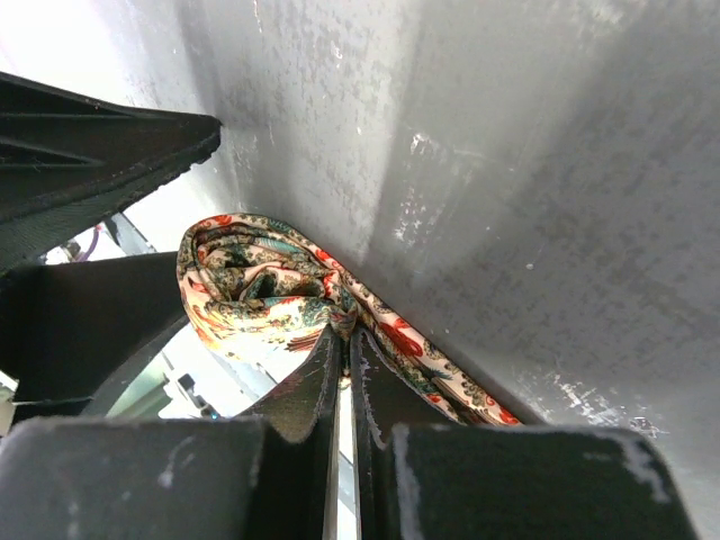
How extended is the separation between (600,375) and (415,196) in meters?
0.051

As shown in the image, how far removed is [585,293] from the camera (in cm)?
7.6

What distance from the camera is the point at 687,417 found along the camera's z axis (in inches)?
2.98

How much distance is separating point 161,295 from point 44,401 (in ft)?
0.169

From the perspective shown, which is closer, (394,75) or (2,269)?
(394,75)

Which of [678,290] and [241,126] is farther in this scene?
[241,126]

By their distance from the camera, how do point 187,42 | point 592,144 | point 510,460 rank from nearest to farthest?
point 510,460 → point 592,144 → point 187,42

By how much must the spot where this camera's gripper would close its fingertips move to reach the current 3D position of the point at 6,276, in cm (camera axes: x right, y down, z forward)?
(-12.2, -1.9, 0.5)

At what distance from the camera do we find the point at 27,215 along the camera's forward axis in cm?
10.2

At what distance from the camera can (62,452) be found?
1.28 inches

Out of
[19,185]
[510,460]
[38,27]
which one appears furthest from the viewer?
[38,27]

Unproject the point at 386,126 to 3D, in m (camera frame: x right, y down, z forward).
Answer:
(0.005, -0.029, 0.088)

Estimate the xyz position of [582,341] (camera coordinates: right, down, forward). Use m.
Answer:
(0.042, 0.013, 0.083)

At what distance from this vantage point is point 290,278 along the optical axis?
0.130 metres

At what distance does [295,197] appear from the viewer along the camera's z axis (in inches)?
5.24

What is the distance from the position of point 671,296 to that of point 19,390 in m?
0.185

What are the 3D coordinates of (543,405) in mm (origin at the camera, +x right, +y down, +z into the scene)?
(44, 31, 104)

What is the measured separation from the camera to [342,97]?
0.302 ft

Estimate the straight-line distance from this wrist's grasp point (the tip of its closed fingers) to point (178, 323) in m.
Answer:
0.069

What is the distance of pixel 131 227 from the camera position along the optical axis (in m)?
0.382

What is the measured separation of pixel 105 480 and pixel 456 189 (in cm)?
7.1

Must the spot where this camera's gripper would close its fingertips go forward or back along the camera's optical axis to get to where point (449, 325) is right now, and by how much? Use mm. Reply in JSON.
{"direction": "back", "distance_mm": 36}

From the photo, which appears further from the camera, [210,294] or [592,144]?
[210,294]

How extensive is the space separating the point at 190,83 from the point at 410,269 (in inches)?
3.70

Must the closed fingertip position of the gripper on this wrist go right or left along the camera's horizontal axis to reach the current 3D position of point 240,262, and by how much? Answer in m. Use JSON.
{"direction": "left", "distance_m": 0.033}

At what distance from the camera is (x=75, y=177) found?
0.110 m
